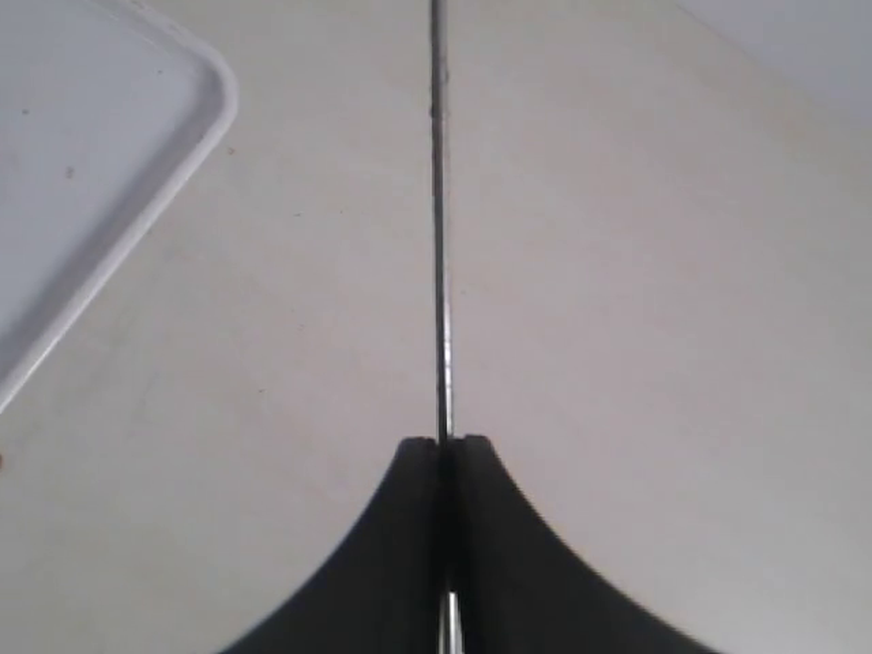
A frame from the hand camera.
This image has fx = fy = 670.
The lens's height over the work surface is 0.309 m.
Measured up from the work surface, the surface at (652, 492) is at 0.000 m.
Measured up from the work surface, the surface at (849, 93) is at 0.016 m.
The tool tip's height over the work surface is 0.189 m.
